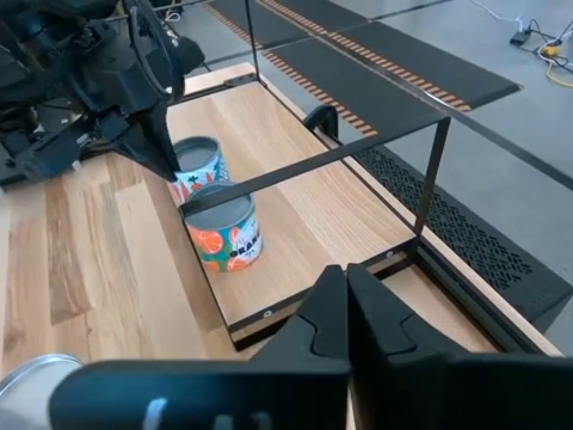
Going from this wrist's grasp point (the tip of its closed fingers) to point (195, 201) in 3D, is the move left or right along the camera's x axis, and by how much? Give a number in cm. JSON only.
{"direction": "left", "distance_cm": 6.9}

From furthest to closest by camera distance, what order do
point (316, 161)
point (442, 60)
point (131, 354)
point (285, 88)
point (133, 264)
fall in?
1. point (442, 60)
2. point (285, 88)
3. point (133, 264)
4. point (131, 354)
5. point (316, 161)

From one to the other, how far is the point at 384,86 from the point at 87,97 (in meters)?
2.441

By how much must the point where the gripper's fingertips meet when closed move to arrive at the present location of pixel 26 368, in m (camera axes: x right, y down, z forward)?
(-0.186, 0.082, 0.151)

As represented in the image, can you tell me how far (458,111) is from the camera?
2250 millimetres

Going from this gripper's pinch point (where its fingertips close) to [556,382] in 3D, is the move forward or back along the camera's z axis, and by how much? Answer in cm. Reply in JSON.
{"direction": "back", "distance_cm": 7.4}

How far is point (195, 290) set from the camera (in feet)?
1.344

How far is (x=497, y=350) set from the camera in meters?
0.330

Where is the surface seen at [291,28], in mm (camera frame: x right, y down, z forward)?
(51, -1661, 3450)

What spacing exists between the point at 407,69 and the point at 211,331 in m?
2.749

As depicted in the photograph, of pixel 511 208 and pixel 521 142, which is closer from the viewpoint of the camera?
pixel 511 208

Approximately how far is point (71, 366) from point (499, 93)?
2.706m

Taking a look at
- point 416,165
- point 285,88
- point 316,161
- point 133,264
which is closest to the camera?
point 316,161

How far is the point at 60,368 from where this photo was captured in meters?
0.260

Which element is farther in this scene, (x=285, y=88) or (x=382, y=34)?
(x=382, y=34)

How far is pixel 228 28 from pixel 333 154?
379.0 cm

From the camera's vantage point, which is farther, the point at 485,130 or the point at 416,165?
the point at 485,130

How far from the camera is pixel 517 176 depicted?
1758 millimetres

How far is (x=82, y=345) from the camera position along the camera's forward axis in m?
0.375

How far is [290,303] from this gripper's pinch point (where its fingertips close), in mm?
247

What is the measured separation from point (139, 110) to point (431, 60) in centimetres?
293.1

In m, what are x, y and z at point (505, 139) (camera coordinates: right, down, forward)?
(1.162, -0.402, 2.004)

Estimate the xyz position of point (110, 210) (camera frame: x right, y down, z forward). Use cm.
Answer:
(-23.0, -0.5, 51.5)

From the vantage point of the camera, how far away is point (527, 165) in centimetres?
181.1

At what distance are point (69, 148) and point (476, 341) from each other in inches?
14.93

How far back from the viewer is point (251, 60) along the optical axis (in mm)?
3059

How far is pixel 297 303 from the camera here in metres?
0.353
